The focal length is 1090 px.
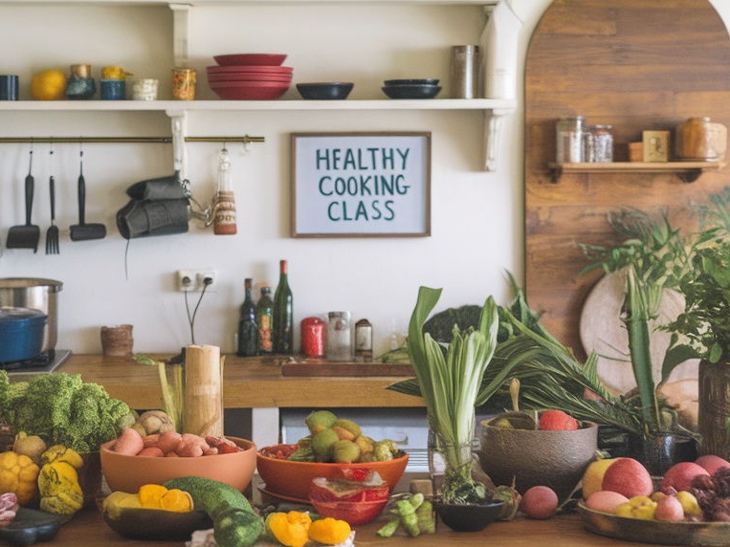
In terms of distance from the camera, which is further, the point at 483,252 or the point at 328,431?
the point at 483,252

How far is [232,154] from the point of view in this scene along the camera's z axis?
13.3 feet

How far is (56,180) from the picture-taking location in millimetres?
3993

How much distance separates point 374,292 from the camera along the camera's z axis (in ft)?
13.5

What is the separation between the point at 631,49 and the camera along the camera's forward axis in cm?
410

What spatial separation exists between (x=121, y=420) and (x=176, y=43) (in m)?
2.29

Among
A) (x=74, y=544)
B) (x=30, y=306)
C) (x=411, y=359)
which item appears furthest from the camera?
(x=30, y=306)

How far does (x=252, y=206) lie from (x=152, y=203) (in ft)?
1.25

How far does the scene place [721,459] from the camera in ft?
6.33

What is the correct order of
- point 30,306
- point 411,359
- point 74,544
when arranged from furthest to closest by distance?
point 30,306 → point 411,359 → point 74,544

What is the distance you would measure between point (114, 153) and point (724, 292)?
8.55 feet

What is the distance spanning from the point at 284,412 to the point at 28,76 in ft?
5.20

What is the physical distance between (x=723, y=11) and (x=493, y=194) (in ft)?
3.49

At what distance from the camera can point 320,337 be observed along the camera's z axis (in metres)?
4.01

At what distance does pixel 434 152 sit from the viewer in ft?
13.5

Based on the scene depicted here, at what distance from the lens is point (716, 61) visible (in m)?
4.13

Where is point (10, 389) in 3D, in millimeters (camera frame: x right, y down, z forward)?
(-640, 210, 1919)

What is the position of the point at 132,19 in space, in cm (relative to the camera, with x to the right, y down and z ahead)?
(-85, -94, 397)

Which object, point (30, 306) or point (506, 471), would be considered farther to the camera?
point (30, 306)

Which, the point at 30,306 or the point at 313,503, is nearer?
the point at 313,503

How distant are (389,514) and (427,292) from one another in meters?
0.39

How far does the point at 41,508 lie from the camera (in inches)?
69.8

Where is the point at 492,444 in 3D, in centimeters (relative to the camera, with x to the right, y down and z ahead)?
(22, 30, 192)
